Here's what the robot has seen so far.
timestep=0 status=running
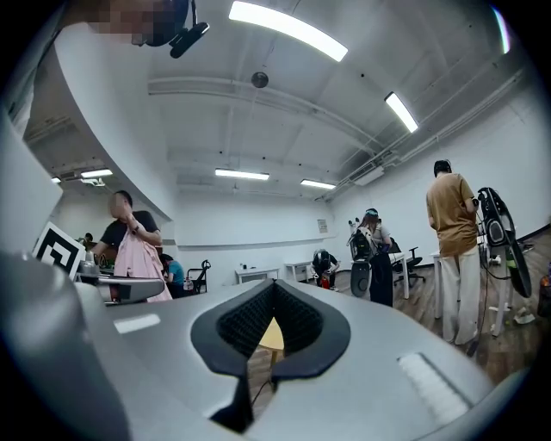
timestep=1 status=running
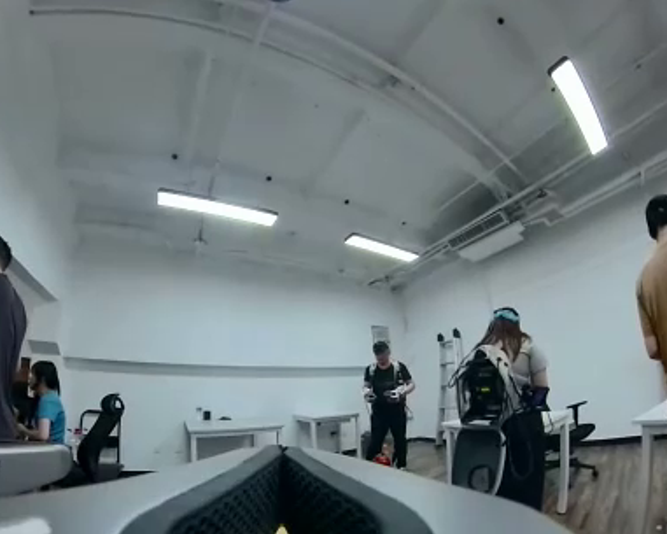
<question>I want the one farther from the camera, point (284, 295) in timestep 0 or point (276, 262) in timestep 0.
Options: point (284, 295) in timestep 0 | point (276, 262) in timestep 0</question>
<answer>point (276, 262) in timestep 0</answer>
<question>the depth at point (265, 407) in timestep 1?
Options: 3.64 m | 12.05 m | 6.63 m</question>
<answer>6.63 m</answer>
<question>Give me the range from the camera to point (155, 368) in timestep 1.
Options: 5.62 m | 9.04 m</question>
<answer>5.62 m</answer>
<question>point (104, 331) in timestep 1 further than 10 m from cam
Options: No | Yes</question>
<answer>No</answer>
